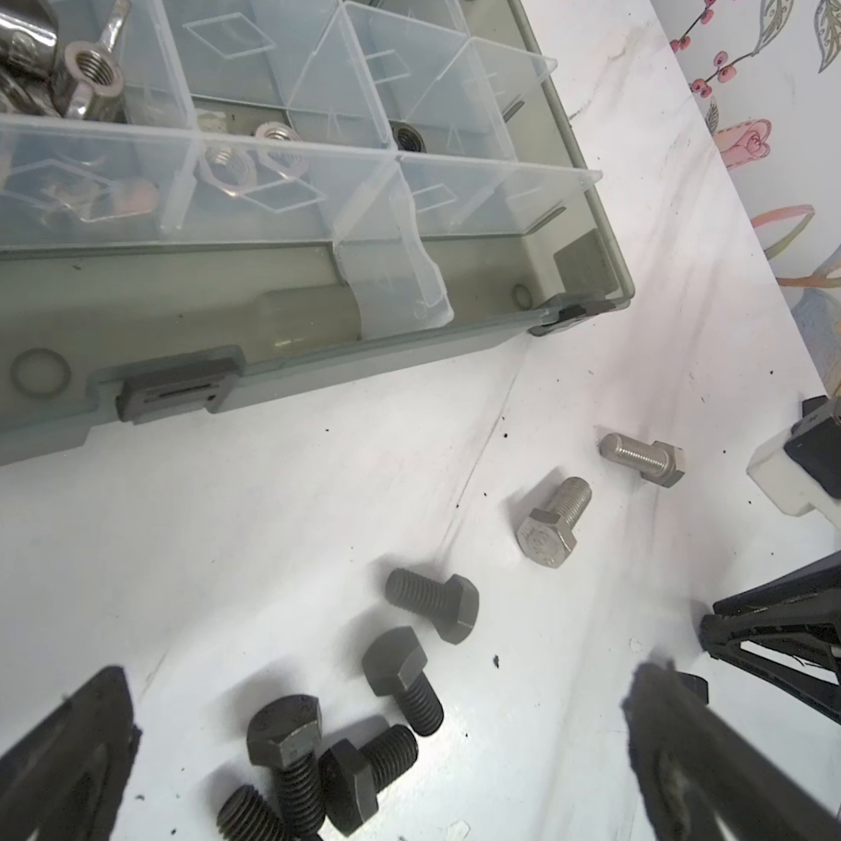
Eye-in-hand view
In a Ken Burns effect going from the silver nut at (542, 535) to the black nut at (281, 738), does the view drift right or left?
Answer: left
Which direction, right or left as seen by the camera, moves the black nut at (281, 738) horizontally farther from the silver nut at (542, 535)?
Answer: left
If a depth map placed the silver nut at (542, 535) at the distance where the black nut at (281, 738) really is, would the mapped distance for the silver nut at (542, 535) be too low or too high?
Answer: too low
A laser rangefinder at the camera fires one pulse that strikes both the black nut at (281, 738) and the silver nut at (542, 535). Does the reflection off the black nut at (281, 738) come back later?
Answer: no
